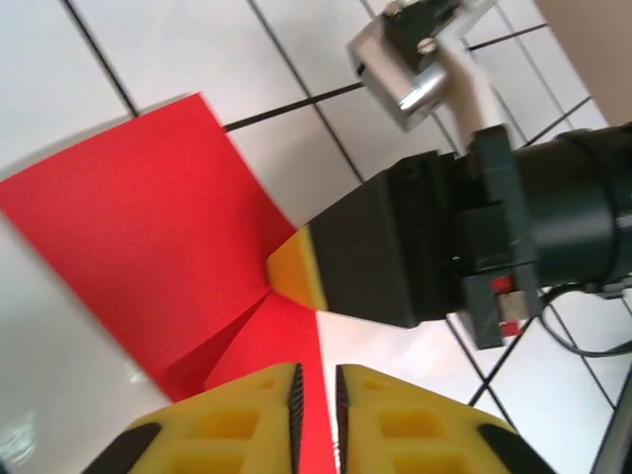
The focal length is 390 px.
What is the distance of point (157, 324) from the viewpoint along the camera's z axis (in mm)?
156

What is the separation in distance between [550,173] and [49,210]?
18.4 cm

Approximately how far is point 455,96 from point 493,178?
56 mm

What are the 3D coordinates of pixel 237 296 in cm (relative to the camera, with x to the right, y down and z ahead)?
(-3.4, 2.6, 17.5)

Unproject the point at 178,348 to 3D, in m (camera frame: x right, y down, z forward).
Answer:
(-0.055, 0.044, 0.157)

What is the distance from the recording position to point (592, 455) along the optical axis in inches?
10.36

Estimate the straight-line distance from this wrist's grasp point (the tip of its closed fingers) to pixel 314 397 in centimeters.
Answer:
9.2

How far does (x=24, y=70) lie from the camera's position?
6.28 inches

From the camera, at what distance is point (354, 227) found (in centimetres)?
14.7

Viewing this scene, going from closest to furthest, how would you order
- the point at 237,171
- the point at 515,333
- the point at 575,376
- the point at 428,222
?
1. the point at 515,333
2. the point at 428,222
3. the point at 237,171
4. the point at 575,376

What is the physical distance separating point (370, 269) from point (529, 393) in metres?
0.18

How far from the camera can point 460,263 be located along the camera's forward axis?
13.2cm

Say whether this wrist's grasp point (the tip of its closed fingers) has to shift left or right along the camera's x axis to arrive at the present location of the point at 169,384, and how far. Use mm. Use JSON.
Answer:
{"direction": "left", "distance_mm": 58}

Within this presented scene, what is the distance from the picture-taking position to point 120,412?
0.14 meters

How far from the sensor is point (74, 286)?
146 millimetres

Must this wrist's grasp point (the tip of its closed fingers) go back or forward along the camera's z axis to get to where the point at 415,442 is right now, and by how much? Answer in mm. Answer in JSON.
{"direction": "back", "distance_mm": 35}

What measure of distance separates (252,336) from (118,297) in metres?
0.06

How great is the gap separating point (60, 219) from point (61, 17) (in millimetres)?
97

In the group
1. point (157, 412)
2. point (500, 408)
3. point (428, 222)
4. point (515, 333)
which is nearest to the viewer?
point (157, 412)

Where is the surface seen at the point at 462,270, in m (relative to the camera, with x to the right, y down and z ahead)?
(0.050, 0.010, 0.130)

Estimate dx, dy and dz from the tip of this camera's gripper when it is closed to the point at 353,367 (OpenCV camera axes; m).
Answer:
(0.007, -0.006, -0.008)

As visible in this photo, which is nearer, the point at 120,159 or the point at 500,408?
the point at 120,159

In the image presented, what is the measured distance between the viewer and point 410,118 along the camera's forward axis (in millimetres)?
168

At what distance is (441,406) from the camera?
0.229ft

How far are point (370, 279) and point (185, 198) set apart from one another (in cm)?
9.1

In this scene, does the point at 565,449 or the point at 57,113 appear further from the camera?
the point at 565,449

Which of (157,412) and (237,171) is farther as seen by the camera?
(237,171)
